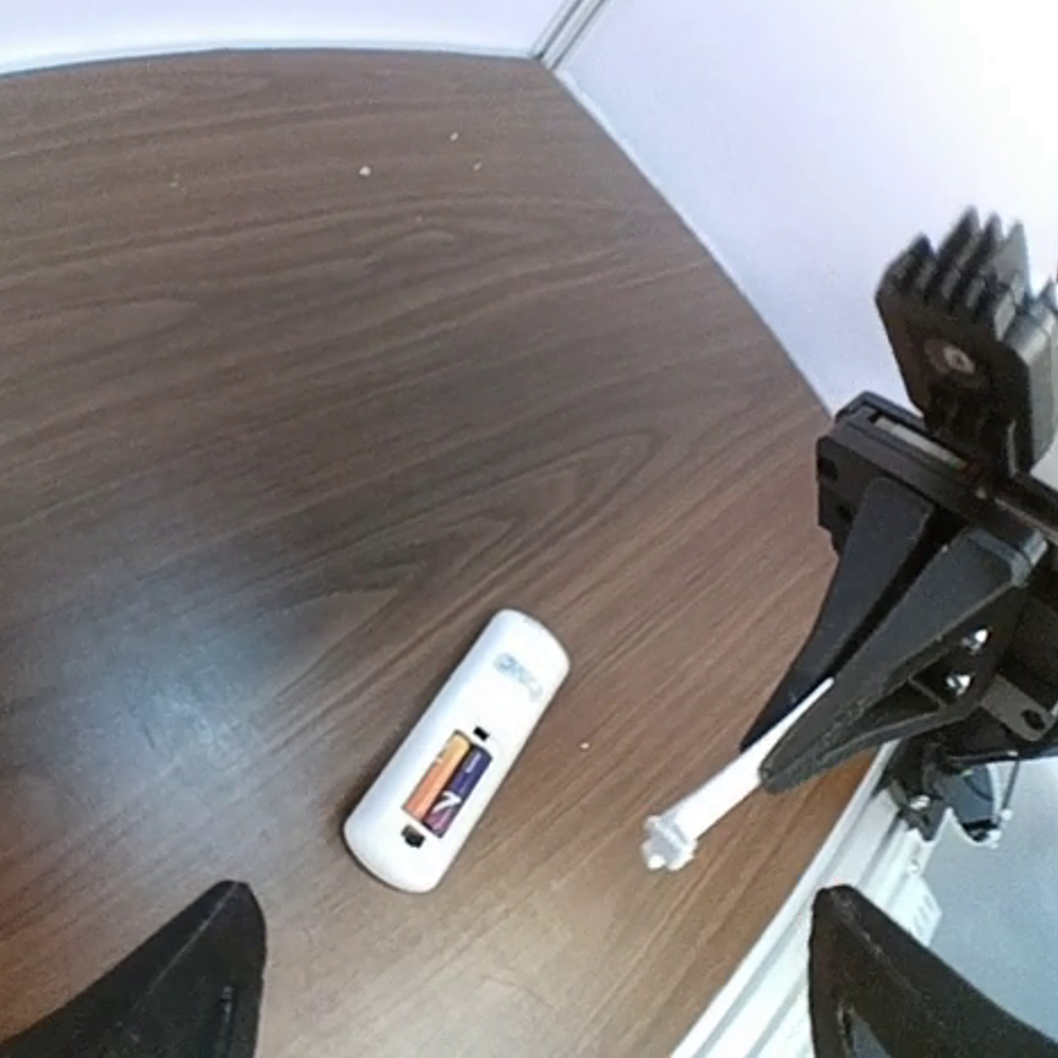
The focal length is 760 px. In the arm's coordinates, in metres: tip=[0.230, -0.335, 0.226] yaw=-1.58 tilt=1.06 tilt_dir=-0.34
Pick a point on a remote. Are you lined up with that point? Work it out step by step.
Remote: pixel (408, 825)
Going straight down, the gripper lands at: (253, 927)
Error right in the picture ≈ 0.056 m
Error up in the picture ≈ 0.048 m
Picture right, in the arm's axes = (cos(yaw), sin(yaw)) = (cos(-1.58), sin(-1.58)) = (-0.009, -1.000)
Picture up, in the arm's axes = (-sin(yaw), cos(yaw)) = (1.000, -0.009)
Move = error right * picture right + error up * picture up = 0.056 * (-0.009, -1.000) + 0.048 * (1.000, -0.009) = (0.047, -0.056) m
Target = tip + move = (0.230, -0.335) + (0.047, -0.056) = (0.277, -0.391) m
Distance to move = sqrt(0.047^2 + (-0.056)^2) = 0.073 m
Lined up (within 0.02 m)? 0.073 >= 0.02, so no
